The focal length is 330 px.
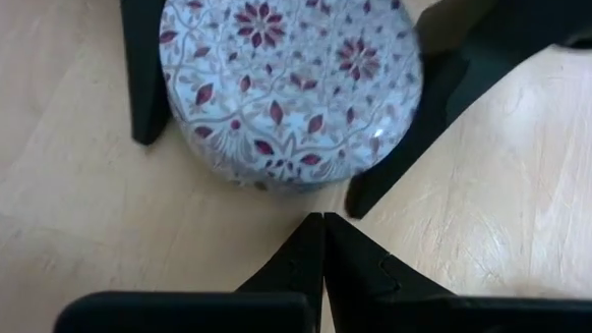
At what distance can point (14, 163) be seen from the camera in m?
0.088

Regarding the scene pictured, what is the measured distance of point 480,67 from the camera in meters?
0.088

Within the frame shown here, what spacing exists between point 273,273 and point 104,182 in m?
0.062

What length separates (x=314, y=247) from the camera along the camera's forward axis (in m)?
0.078

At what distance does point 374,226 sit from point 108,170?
0.300ft

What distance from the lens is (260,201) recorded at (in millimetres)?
110

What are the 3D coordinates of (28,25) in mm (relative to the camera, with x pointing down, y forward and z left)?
(-41, 95, 79)

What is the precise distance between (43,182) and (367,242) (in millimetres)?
90

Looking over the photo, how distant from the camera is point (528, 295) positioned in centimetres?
14.7

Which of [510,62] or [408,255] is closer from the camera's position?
[510,62]

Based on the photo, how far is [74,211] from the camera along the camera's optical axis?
0.091 metres

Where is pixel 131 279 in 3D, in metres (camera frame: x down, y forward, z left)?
(0.033, 0.093, 0.047)

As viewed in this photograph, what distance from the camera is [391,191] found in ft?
0.420

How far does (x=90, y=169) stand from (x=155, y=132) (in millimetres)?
21

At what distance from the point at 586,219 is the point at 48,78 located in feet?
0.766

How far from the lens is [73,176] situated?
0.092m

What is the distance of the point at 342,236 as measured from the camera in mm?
85

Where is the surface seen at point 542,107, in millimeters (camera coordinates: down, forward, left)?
(-30, 167, -124)

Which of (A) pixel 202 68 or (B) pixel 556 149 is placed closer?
(A) pixel 202 68

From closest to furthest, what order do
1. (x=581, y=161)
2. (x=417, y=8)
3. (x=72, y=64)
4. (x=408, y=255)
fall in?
(x=72, y=64)
(x=408, y=255)
(x=417, y=8)
(x=581, y=161)

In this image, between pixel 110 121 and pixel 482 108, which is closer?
pixel 110 121

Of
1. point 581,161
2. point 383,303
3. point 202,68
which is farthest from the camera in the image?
point 581,161
